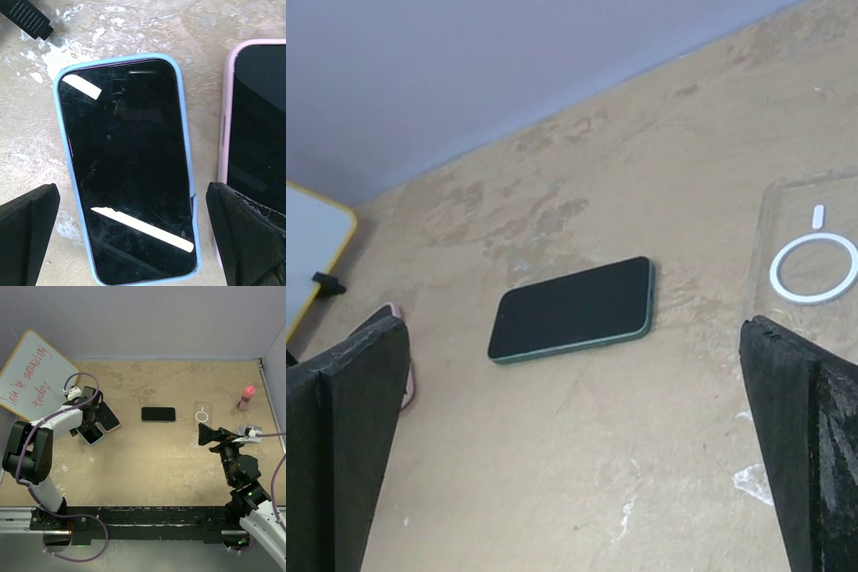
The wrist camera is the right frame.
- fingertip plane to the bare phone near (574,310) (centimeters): 17.0
